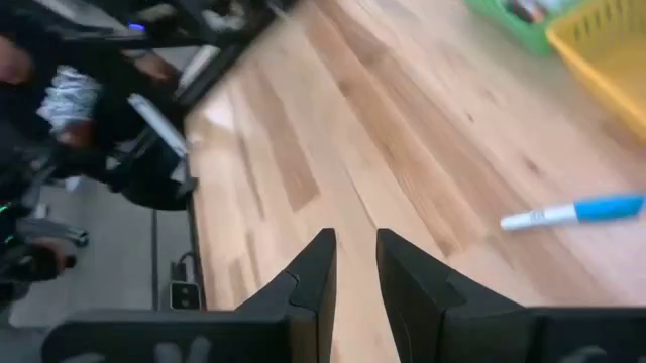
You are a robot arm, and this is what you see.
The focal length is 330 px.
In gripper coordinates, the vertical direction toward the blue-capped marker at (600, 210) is down.
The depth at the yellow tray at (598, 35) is 9.8in.
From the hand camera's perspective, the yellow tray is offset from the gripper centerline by 2.9in up.
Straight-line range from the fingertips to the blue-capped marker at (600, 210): 8.7in.
